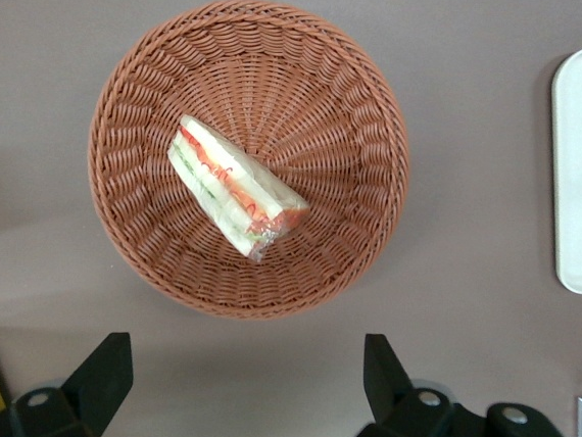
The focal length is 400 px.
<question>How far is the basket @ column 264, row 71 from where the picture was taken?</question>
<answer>14.8in</answer>
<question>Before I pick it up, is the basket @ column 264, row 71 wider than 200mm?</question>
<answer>yes</answer>
